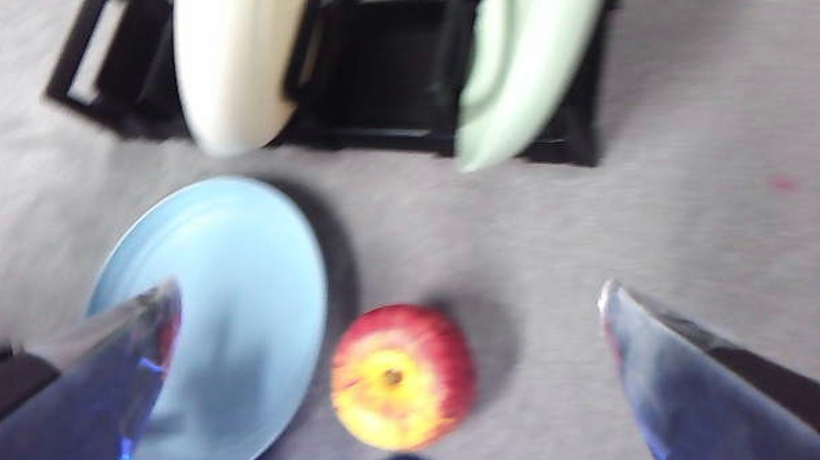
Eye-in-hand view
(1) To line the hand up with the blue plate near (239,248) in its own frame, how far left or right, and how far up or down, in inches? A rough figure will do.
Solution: 4 inches left / 5 inches down
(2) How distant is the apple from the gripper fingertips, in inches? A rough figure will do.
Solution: 8 inches
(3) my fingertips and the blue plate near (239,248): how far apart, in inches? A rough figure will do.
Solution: 12 inches
